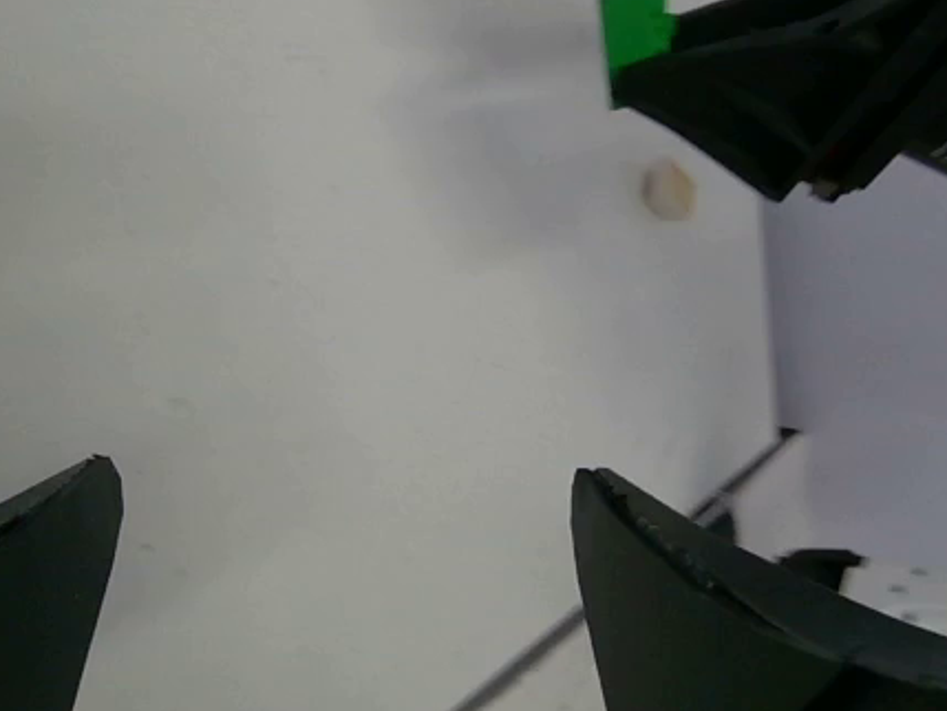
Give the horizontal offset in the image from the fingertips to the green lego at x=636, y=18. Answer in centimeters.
10.3 centimeters to the right

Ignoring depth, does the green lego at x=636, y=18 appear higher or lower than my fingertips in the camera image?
higher

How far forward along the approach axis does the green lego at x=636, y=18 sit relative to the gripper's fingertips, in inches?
roughly 9.3 inches

